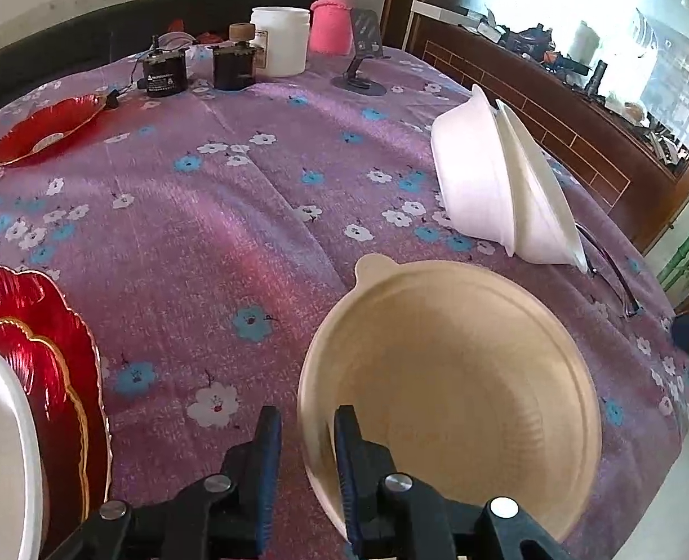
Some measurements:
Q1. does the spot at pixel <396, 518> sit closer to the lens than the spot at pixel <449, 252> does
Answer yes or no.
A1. yes

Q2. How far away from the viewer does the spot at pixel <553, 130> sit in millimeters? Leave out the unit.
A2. 859

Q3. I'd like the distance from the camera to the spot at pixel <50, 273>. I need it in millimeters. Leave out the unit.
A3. 174

